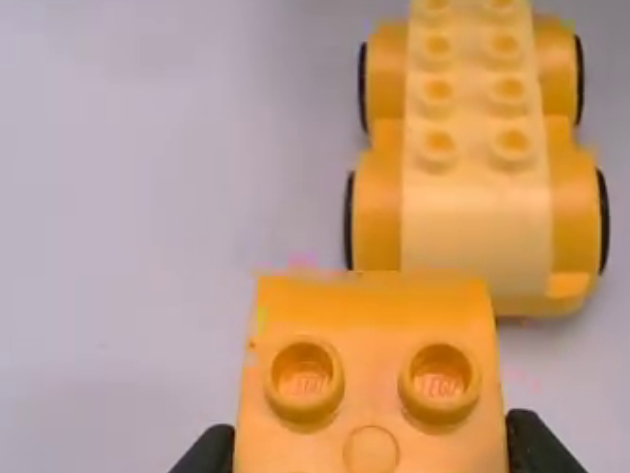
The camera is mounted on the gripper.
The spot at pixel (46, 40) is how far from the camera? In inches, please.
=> 10.6 inches
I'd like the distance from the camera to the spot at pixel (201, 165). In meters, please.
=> 0.224 meters
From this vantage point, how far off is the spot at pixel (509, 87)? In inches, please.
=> 6.6 inches
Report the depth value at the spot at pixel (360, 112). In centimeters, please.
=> 21.4 centimeters
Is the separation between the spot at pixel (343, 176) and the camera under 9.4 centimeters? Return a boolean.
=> false
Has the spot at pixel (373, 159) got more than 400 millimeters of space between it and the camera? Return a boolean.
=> false
